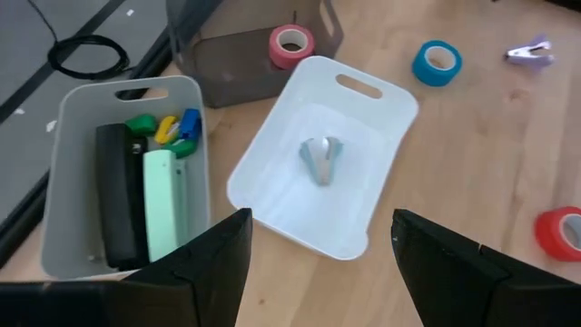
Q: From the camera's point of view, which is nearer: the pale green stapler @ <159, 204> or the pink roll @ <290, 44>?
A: pale green stapler
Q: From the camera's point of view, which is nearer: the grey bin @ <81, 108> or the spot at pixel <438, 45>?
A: grey bin @ <81, 108>
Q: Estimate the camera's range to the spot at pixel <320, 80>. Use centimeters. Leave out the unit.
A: 35.4
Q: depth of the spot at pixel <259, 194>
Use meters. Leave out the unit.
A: 0.347
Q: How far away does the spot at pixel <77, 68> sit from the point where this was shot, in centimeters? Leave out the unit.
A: 134.5
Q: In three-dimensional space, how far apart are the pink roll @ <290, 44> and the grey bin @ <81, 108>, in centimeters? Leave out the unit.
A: 27.8
